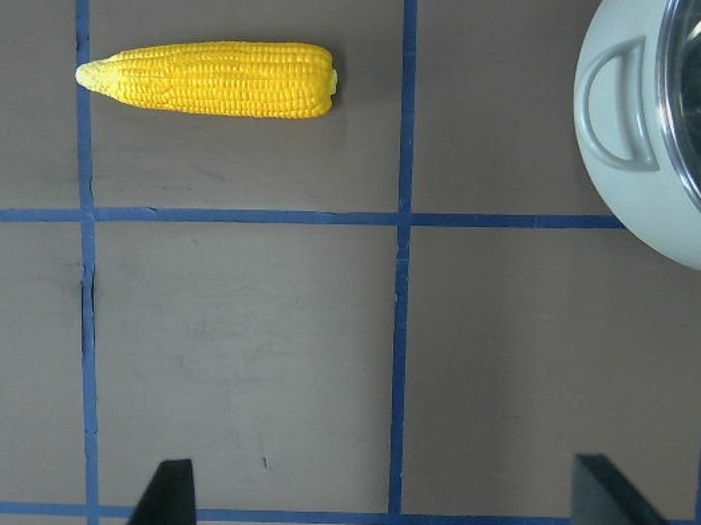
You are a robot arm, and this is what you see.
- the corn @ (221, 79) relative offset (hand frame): 8.6 cm left, 14.4 cm up, 27.1 cm forward
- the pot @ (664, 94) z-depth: 32.0 cm
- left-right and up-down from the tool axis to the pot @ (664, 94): 16.1 cm right, 12.1 cm up
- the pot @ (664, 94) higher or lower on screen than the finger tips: higher
